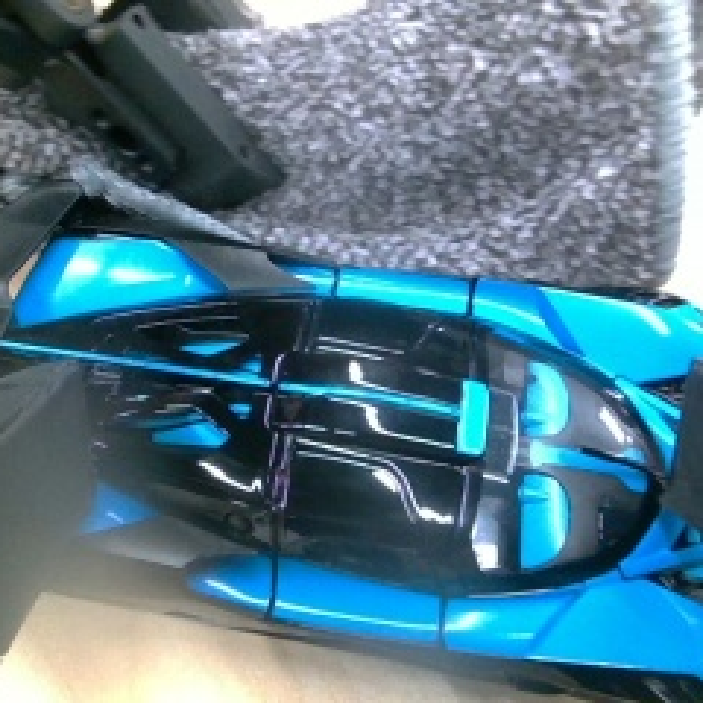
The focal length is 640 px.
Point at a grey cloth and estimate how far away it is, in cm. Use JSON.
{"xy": [470, 124], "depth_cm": 10.5}
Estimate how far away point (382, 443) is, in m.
0.091
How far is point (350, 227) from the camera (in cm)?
12.0
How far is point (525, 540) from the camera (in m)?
0.093
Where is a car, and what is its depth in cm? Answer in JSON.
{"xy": [382, 434], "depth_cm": 9.1}
